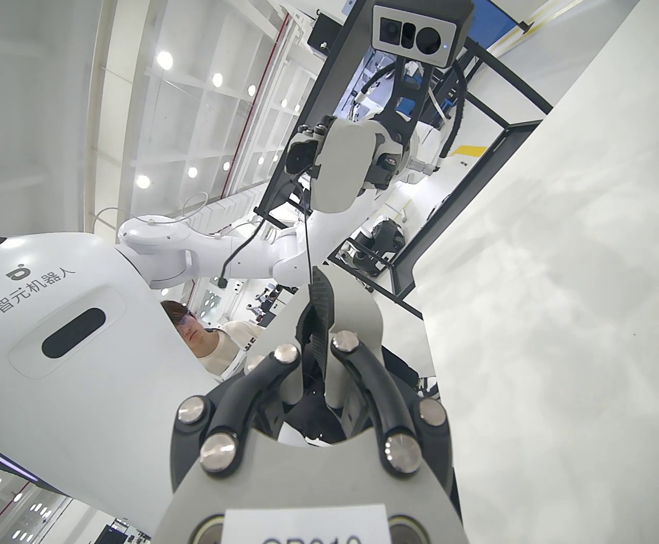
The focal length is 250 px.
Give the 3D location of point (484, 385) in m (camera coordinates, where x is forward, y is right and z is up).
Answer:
(0.255, 0.168, -0.120)

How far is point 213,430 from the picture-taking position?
0.061 metres

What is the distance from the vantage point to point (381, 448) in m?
0.059

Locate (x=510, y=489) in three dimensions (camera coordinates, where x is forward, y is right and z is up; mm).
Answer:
(181, 146, -169)

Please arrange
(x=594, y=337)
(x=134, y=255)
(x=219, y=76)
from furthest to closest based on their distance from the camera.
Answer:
(x=219, y=76) > (x=134, y=255) > (x=594, y=337)

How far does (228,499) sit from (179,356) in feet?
1.202

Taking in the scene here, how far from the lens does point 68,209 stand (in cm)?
276.0

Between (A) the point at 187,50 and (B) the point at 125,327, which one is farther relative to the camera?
(A) the point at 187,50

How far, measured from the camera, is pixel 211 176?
4473 millimetres

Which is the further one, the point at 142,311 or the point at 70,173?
the point at 70,173

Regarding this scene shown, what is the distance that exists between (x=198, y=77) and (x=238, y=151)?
1430mm

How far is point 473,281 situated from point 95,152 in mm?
3868

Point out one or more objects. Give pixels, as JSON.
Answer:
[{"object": "tie", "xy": [308, 255]}]

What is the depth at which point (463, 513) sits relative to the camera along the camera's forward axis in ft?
0.663

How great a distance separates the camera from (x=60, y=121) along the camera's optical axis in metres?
2.184

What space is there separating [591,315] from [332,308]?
0.246 metres

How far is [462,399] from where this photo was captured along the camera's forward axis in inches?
10.66

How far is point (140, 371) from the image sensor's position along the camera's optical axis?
30.5 cm
